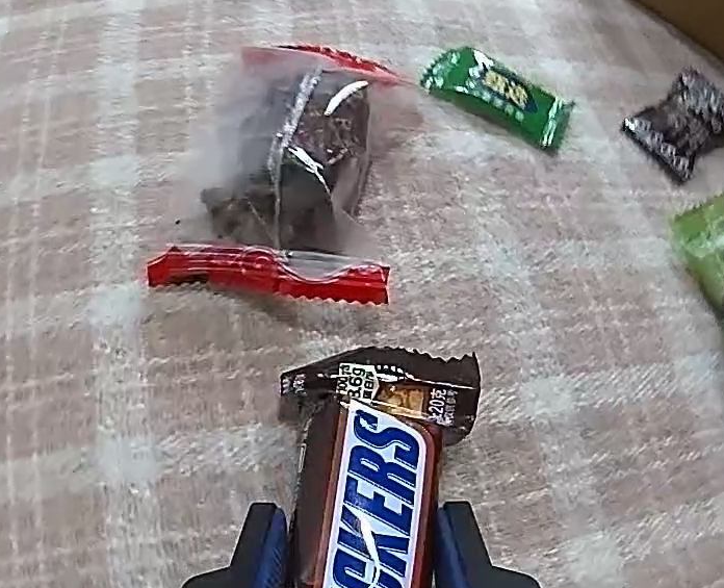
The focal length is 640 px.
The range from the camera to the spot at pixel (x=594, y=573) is 4.9 in.
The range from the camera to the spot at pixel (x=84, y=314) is 5.4 in.
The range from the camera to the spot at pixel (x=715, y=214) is 6.8 in.
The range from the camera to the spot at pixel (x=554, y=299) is 6.3 in.
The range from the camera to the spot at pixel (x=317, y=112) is 5.5 in.
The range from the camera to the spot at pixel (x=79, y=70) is 6.7 in.
